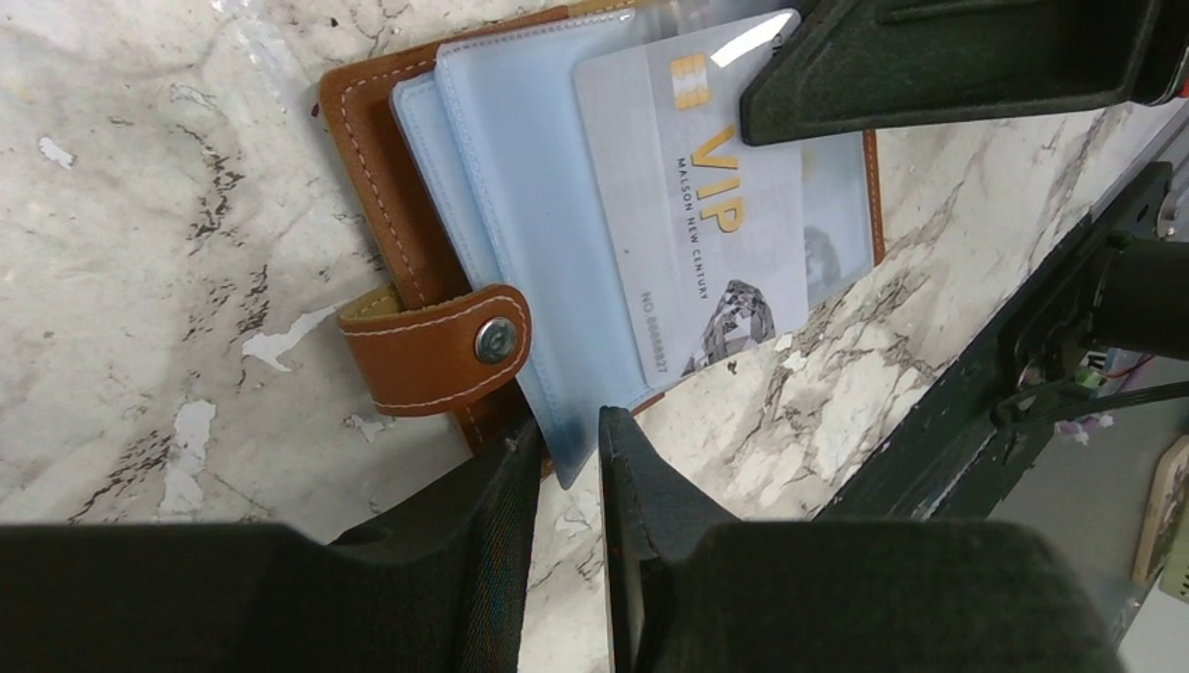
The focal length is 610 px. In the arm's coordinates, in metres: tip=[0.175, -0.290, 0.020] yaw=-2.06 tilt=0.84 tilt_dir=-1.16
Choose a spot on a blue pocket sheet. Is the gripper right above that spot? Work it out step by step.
Blue pocket sheet: pixel (571, 435)
Where the gripper would land: (570, 419)
Error right in the picture ≈ -0.001 m
Error up in the picture ≈ -0.003 m
Picture right, in the arm's axes = (cos(yaw), sin(yaw)) = (cos(-2.06), sin(-2.06)) = (-0.470, -0.883)
Picture up, in the arm's axes = (-sin(yaw), cos(yaw)) = (0.883, -0.470)
Move = error right * picture right + error up * picture up = -0.001 * (-0.470, -0.883) + (-0.003) * (0.883, -0.470) = (-0.002, 0.002) m
Target = tip + move = (0.175, -0.290) + (-0.002, 0.002) = (0.173, -0.288) m
Distance to move = sqrt((-0.002)^2 + 0.002^2) = 0.003 m
Lined up (within 0.02 m)? 0.003 < 0.02, so yes
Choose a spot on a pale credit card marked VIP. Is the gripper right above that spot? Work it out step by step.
Pale credit card marked VIP: pixel (701, 239)
Where the gripper would land: (570, 419)
Error right in the picture ≈ 0.037 m
Error up in the picture ≈ 0.043 m
Picture right, in the arm's axes = (cos(yaw), sin(yaw)) = (cos(-2.06), sin(-2.06)) = (-0.470, -0.883)
Picture up, in the arm's axes = (-sin(yaw), cos(yaw)) = (0.883, -0.470)
Move = error right * picture right + error up * picture up = 0.037 * (-0.470, -0.883) + 0.043 * (0.883, -0.470) = (0.021, -0.053) m
Target = tip + move = (0.175, -0.290) + (0.021, -0.053) = (0.196, -0.343) m
Distance to move = sqrt(0.021^2 + (-0.053)^2) = 0.057 m
Lined up (within 0.02 m)? 0.057 >= 0.02, so no
